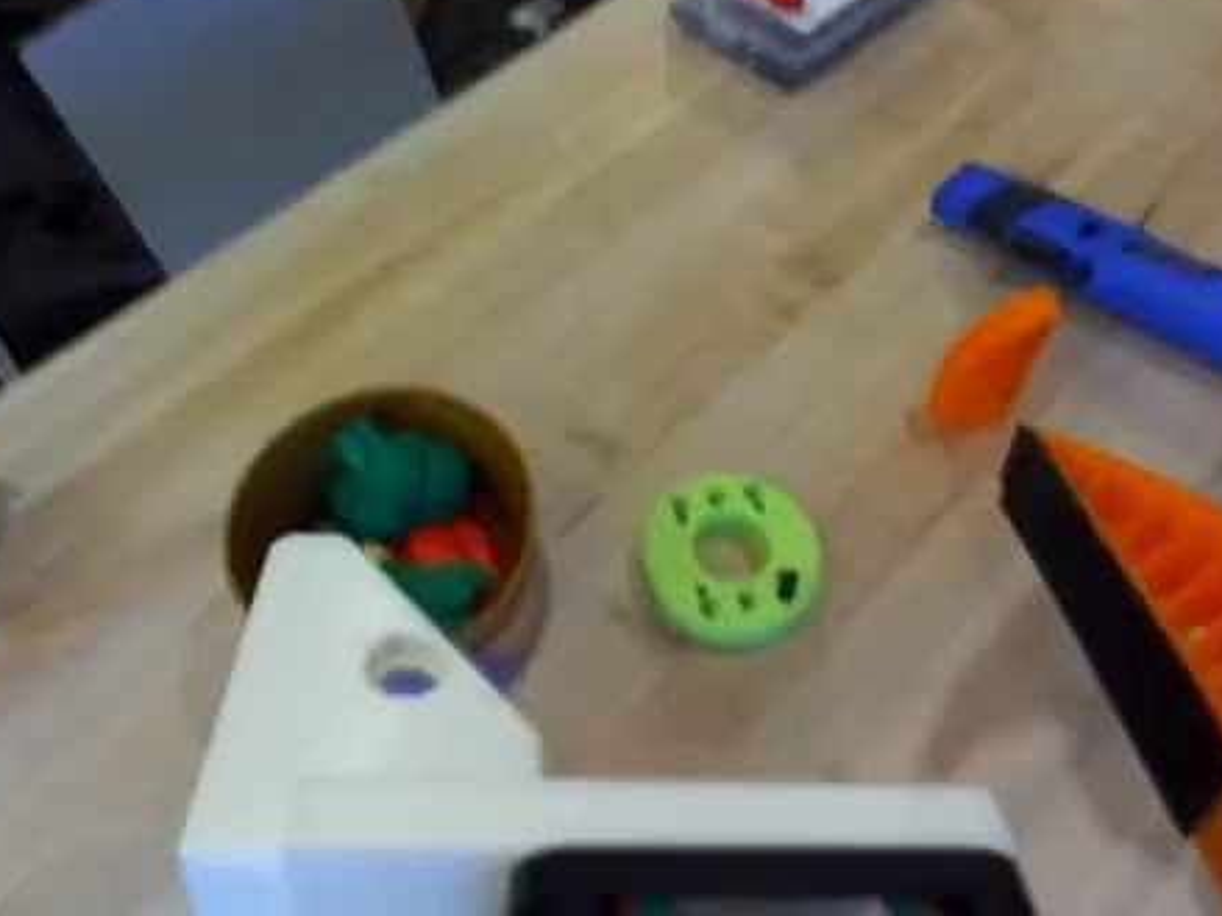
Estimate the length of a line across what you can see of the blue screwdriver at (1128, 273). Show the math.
True size ≈ 5.1 cm
Endpoints: (1108, 314), (1149, 231)
Apparent size = √((1149 − 1108)² + (314 − 231)²) = 93 px
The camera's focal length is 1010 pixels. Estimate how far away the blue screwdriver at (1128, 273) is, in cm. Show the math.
Depth = focal length × true size ÷ apparent size = 1010 × 5.1 ÷ 93 = 55.4 cm
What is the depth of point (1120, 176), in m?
0.665
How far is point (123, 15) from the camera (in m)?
1.433
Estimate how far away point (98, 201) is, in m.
1.638
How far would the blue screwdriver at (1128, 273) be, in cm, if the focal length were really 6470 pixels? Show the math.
Depth = focal length × true size ÷ apparent size = 6470 × 5.1 ÷ 93 = 354.8 cm
